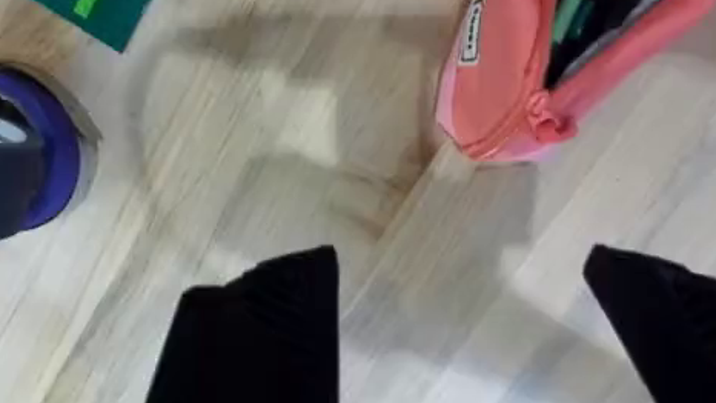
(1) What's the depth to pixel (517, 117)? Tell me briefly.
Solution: It's about 29 centimetres away.
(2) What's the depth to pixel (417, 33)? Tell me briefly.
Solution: It's about 36 centimetres away.
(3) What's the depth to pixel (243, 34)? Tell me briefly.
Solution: It's about 35 centimetres away.
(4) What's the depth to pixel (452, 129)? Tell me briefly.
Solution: It's about 34 centimetres away.
